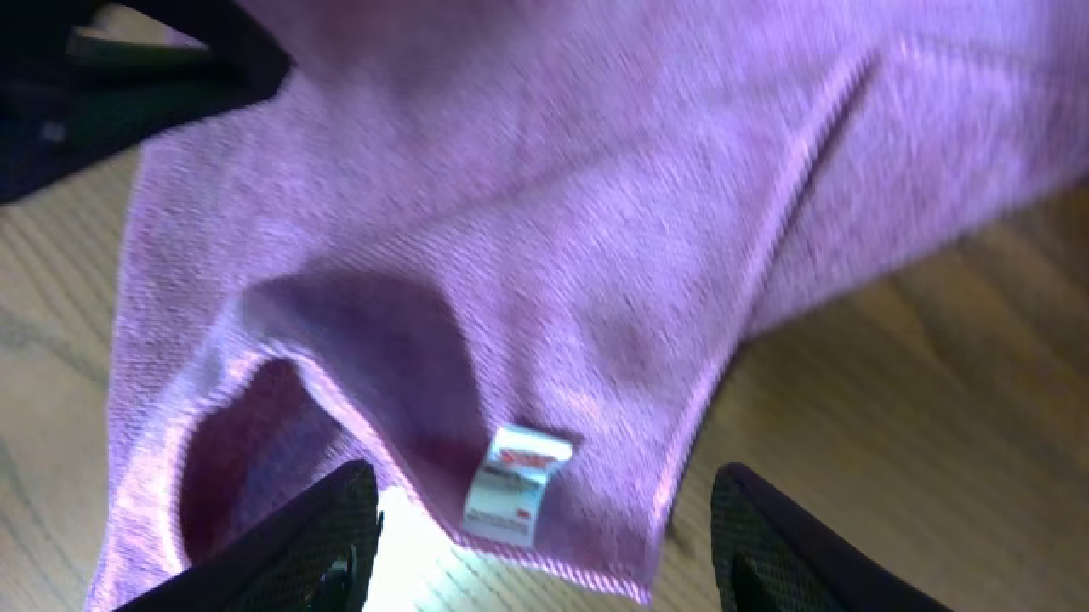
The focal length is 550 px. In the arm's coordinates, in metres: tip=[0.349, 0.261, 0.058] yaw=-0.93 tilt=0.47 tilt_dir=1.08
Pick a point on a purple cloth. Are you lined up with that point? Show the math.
Purple cloth: at (541, 189)
Spot straight below the gripper: (588, 423)
Gap right in the picture ≈ -0.013 m
Gap up in the picture ≈ 0.067 m
Picture right, in the arm's axes = (cos(yaw), sin(yaw)) = (cos(-0.93), sin(-0.93)) = (0.598, -0.802)
Picture up, in the arm's axes = (-sin(yaw), cos(yaw)) = (0.802, 0.598)
Move = gap right × picture right + gap up × picture up = -0.013 × (0.598, -0.802) + 0.067 × (0.802, 0.598) = (0.046, 0.050) m
Goal = tip + move = (0.349, 0.261) + (0.046, 0.050) = (0.395, 0.311) m
Length of the move = √(0.046² + 0.050²) = 0.068 m
Lined up (within 0.02 m)? 0.068 ≥ 0.02, so no
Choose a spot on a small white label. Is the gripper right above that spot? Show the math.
Small white label: at (528, 456)
Spot straight below the gripper: (588, 423)
Gap right in the picture ≈ -0.017 m
Gap up in the picture ≈ -0.010 m
Picture right, in the arm's axes = (cos(yaw), sin(yaw)) = (cos(-0.93), sin(-0.93)) = (0.598, -0.802)
Picture up, in the arm's axes = (-sin(yaw), cos(yaw)) = (0.802, 0.598)
Move = gap right × picture right + gap up × picture up = -0.017 × (0.598, -0.802) + (-0.010) × (0.802, 0.598) = (-0.018, 0.008) m
Goal = tip + move = (0.349, 0.261) + (-0.018, 0.008) = (0.331, 0.269) m
Length of the move = √((-0.018)² + 0.008²) = 0.01970 m
Lined up (within 0.02 m)? 0.01970 < 0.02, so yes
